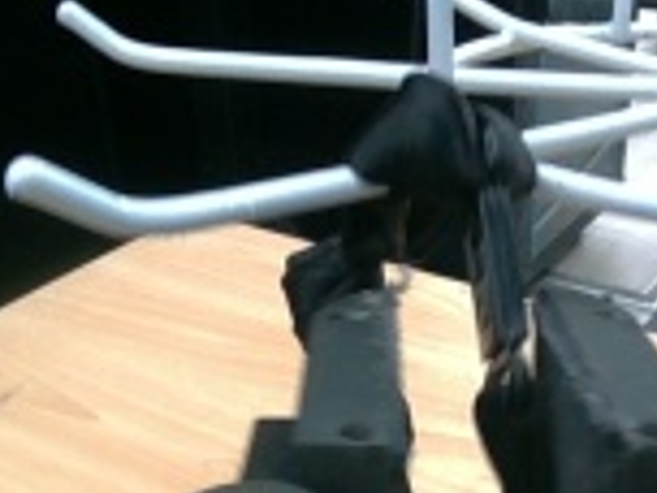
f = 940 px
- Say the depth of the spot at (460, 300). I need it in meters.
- It's roughly 0.495 meters from the lens.
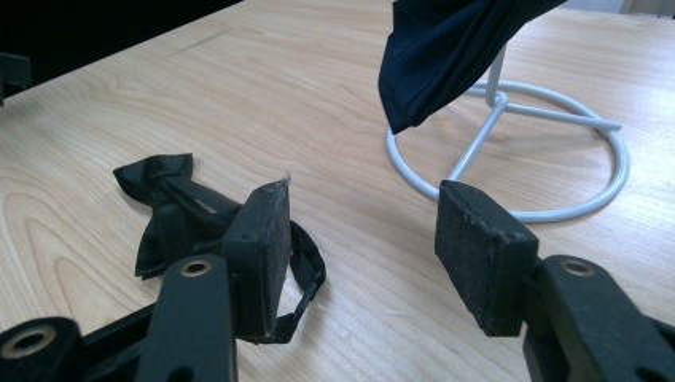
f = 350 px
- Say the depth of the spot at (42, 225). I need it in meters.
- It's roughly 0.207 meters from the lens.
